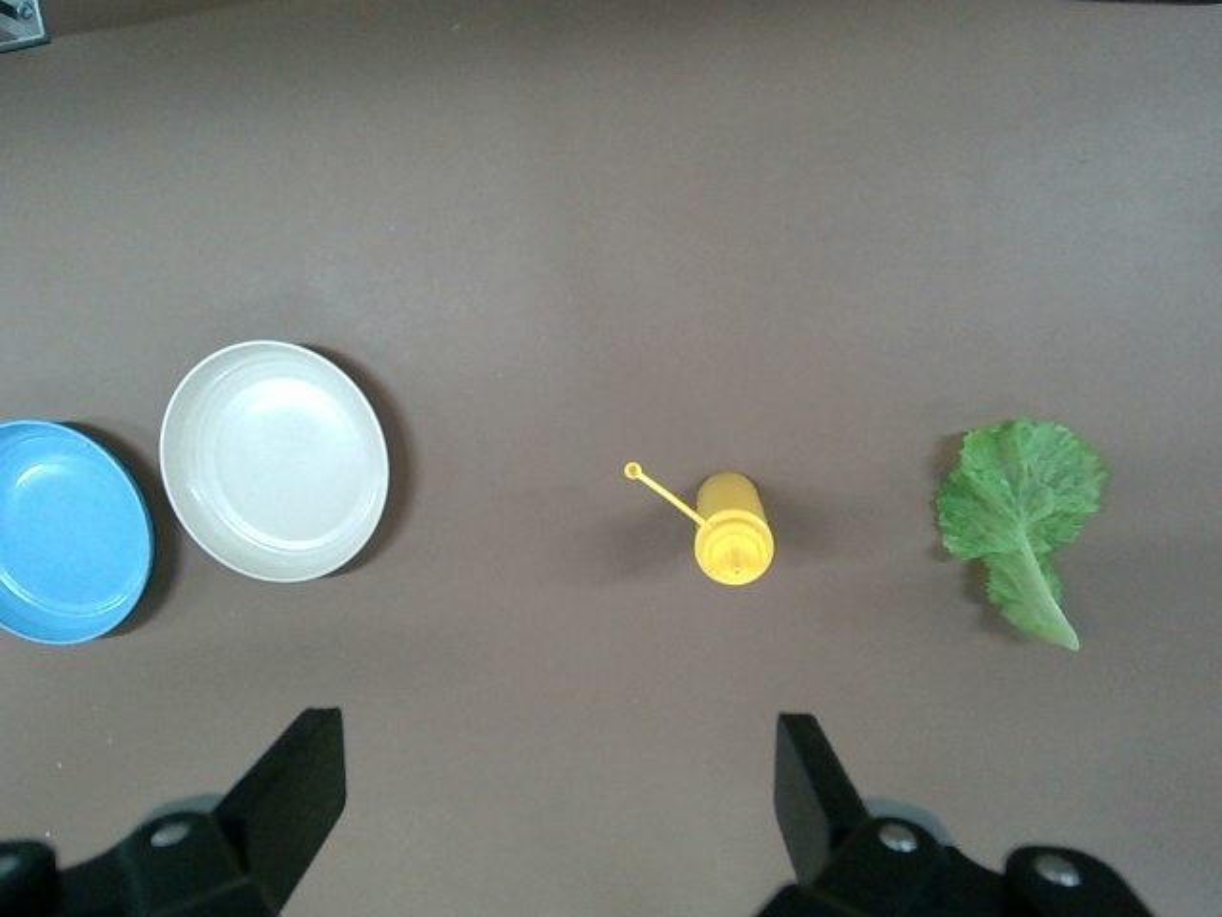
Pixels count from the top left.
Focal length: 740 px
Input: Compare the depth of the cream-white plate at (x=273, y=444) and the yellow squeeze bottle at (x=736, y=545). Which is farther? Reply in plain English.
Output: Checking the cream-white plate at (x=273, y=444) against the yellow squeeze bottle at (x=736, y=545), the farther from the camera turns out to be the cream-white plate.
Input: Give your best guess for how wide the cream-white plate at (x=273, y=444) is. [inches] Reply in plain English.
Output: The width across the cream-white plate at (x=273, y=444) works out to 7.6 inches.
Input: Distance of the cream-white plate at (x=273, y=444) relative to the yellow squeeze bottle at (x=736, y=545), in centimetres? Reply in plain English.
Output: The distance separating the yellow squeeze bottle at (x=736, y=545) and the cream-white plate at (x=273, y=444) is roughly 40.2 centimetres.
